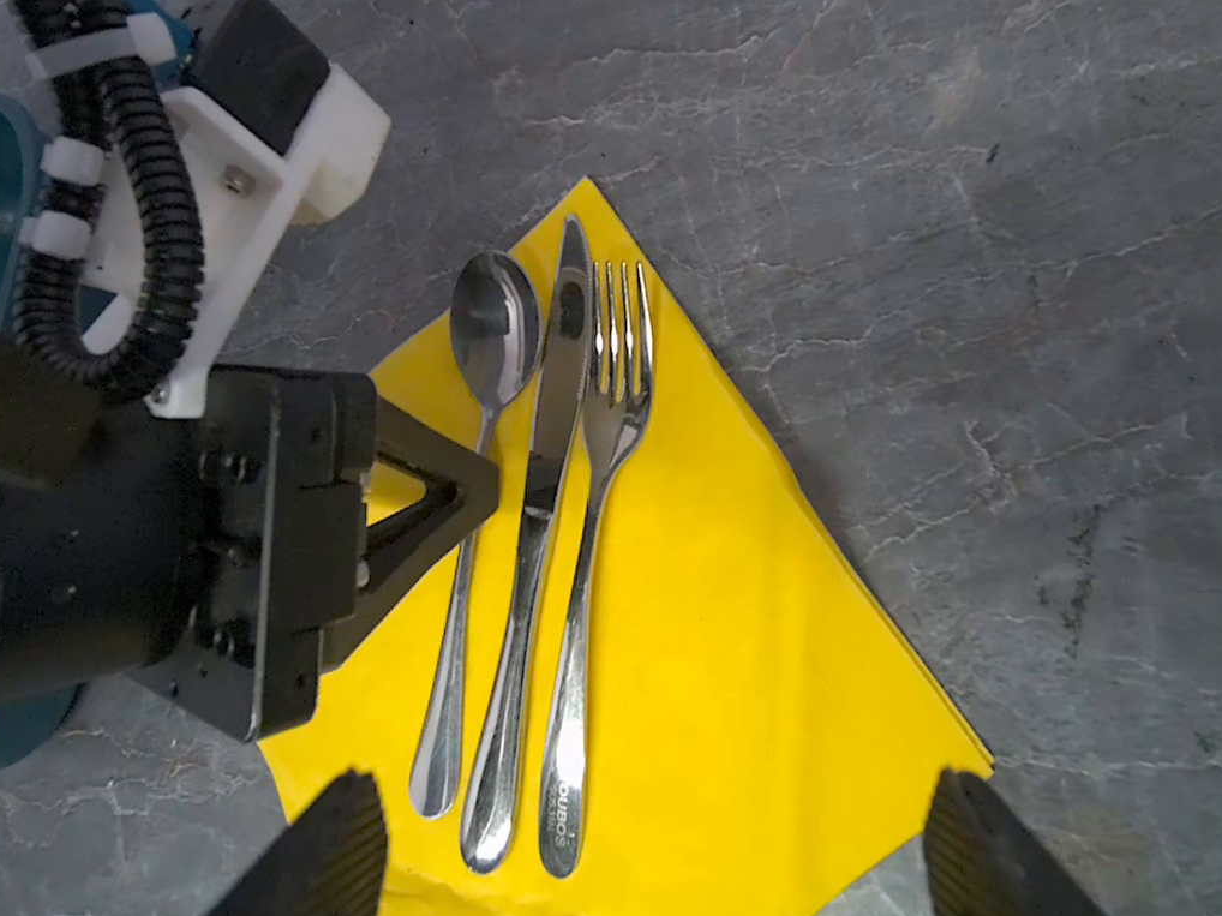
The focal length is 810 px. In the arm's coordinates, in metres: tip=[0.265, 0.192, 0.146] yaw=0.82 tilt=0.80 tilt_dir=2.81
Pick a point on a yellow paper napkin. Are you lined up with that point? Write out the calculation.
Yellow paper napkin: pixel (779, 730)
Where the gripper would land if lowered straight down: (836, 681)
Gap right in the image ≈ -0.015 m
Gap up in the image ≈ -0.011 m
Image right, in the arm's axes = (cos(yaw), sin(yaw)) = (cos(0.82), sin(0.82)) = (0.682, 0.731)
Image up, in the arm's axes = (-sin(yaw), cos(yaw)) = (-0.731, 0.682)
Move = gap right · image right + gap up · image up = -0.015 · (0.682, 0.731) + (-0.011) · (-0.731, 0.682) = (-0.002, -0.018) m
Goal = tip + move = (0.265, 0.192) + (-0.002, -0.018) = (0.263, 0.174) m
Length of the move = √((-0.002)² + (-0.018)²) = 0.018 m
Lined up (within 0.02 m)? 0.018 < 0.02, so yes
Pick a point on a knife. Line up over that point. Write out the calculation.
Knife: pixel (491, 806)
Where the gripper would land if lowered straight down: (836, 681)
Gap right in the image ≈ -0.103 m
Gap up in the image ≈ -0.036 m
Image right, in the arm's axes = (cos(yaw), sin(yaw)) = (cos(0.82), sin(0.82)) = (0.682, 0.731)
Image up, in the arm's axes = (-sin(yaw), cos(yaw)) = (-0.731, 0.682)
Move = gap right · image right + gap up · image up = -0.103 · (0.682, 0.731) + (-0.036) · (-0.731, 0.682) = (-0.044, -0.100) m
Goal = tip + move = (0.265, 0.192) + (-0.044, -0.100) = (0.221, 0.092) m
Length of the move = √((-0.044)² + (-0.100)²) = 0.109 m
Lined up before the move (within 0.02 m)? 0.109 ≥ 0.02, so no
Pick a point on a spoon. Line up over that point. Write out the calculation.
Spoon: pixel (491, 315)
Where the gripper would land if lowered straight down: (836, 681)
Gap right in the image ≈ -0.104 m
Gap up in the image ≈ 0.104 m
Image right, in the arm's axes = (cos(yaw), sin(yaw)) = (cos(0.82), sin(0.82)) = (0.682, 0.731)
Image up, in the arm's axes = (-sin(yaw), cos(yaw)) = (-0.731, 0.682)
Move = gap right · image right + gap up · image up = -0.104 · (0.682, 0.731) + 0.104 · (-0.731, 0.682) = (-0.147, -0.005) m
Goal = tip + move = (0.265, 0.192) + (-0.147, -0.005) = (0.118, 0.187) m
Length of the move = √((-0.147)² + (-0.005)²) = 0.147 m
Lined up before the move (within 0.02 m)? 0.147 ≥ 0.02, so no
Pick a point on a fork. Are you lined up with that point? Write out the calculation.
Fork: pixel (620, 395)
Where the gripper would land if lowered straight down: (836, 681)
Gap right in the image ≈ -0.061 m
Gap up in the image ≈ 0.077 m
Image right, in the arm's axes = (cos(yaw), sin(yaw)) = (cos(0.82), sin(0.82)) = (0.682, 0.731)
Image up, in the arm's axes = (-sin(yaw), cos(yaw)) = (-0.731, 0.682)
Move = gap right · image right + gap up · image up = -0.061 · (0.682, 0.731) + 0.077 · (-0.731, 0.682) = (-0.098, 0.008) m
Goal = tip + move = (0.265, 0.192) + (-0.098, 0.008) = (0.167, 0.200) m
Length of the move = √((-0.098)² + 0.008²) = 0.098 m
Lined up (within 0.02 m)? 0.098 ≥ 0.02, so no
